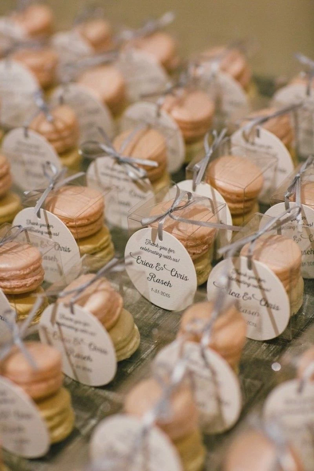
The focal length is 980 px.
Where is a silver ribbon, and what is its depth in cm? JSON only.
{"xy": [181, 207], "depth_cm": 64.2}
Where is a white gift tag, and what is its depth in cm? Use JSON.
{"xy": [208, 385], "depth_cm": 52.6}
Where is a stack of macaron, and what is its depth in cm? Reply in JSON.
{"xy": [106, 313], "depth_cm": 58.0}
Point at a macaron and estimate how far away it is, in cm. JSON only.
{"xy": [177, 407], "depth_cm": 50.5}
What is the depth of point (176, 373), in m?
0.516
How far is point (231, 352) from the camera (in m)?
0.547
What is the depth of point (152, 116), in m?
0.773
